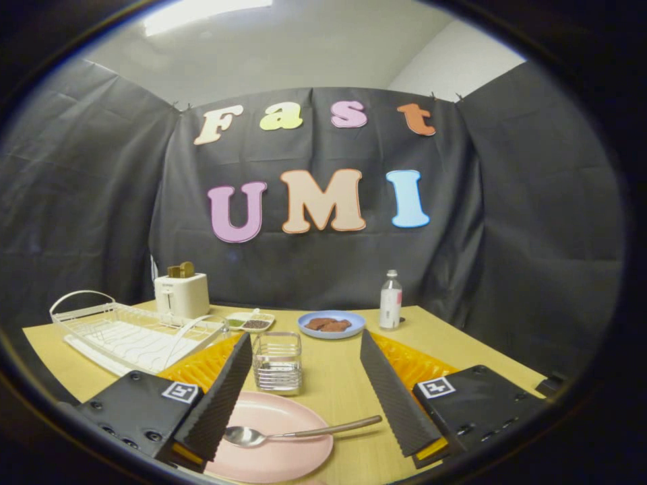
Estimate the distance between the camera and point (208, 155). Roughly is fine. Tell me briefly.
Roughly 103 cm.
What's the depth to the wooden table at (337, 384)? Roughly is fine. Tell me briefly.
30 cm.
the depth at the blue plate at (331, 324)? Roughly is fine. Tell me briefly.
59 cm from the camera.
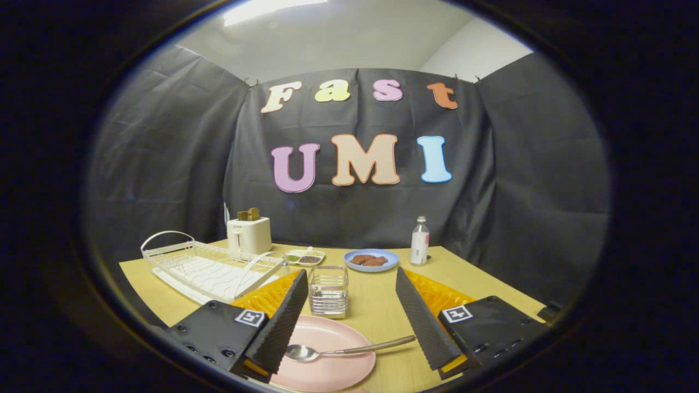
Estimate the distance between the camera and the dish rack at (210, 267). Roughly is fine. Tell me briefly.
Roughly 40 cm.
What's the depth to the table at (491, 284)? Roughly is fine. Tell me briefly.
33 cm.
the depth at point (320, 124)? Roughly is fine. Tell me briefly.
100 cm from the camera.
